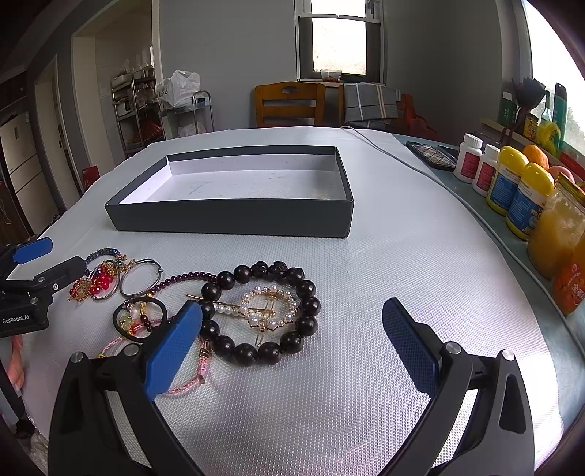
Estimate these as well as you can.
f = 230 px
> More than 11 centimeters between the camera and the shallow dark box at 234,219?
Yes.
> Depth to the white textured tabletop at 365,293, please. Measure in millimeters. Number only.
164
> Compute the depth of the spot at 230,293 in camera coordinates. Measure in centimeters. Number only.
16.8
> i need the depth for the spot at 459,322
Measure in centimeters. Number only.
13.2
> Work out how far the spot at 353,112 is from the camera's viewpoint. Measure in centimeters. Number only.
102.5
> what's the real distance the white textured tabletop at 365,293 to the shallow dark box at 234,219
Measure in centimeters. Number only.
13.5
